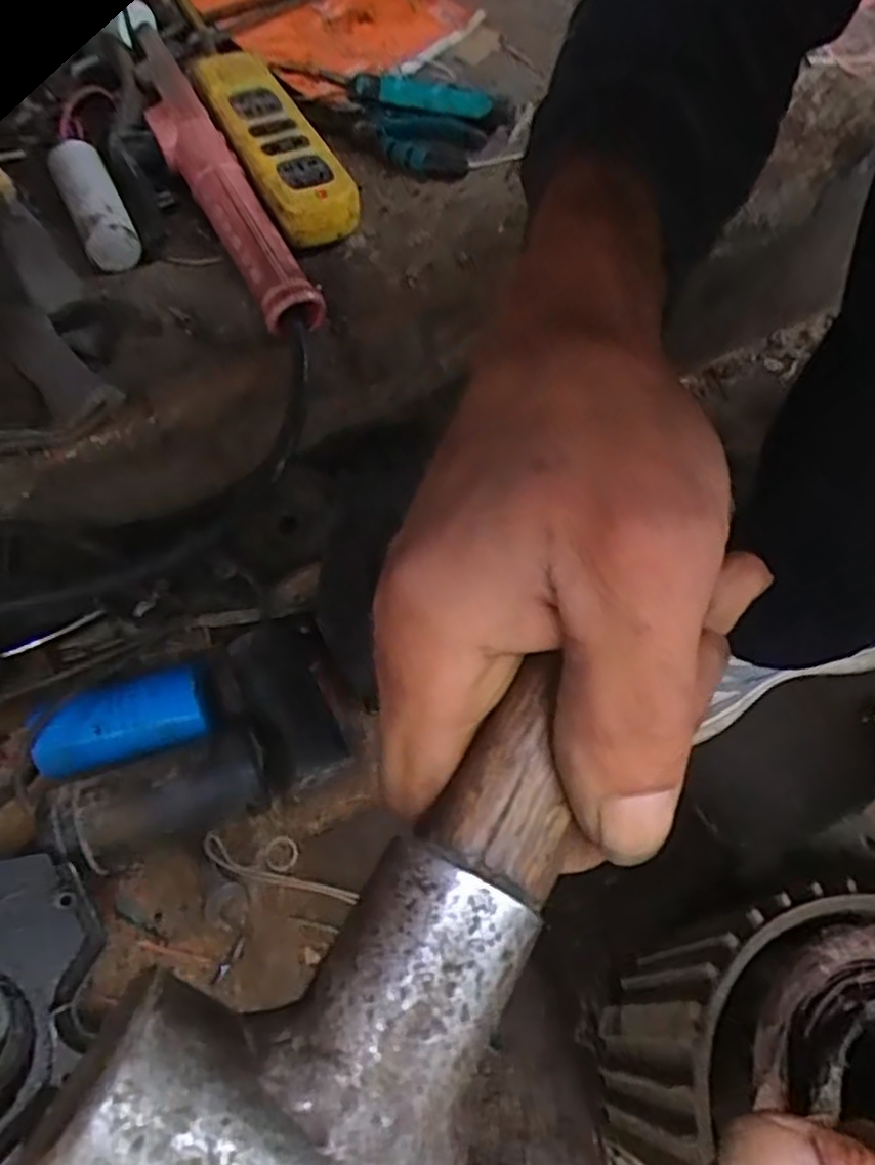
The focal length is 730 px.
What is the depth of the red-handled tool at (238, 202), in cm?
50.1
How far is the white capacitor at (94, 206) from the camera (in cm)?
49.4
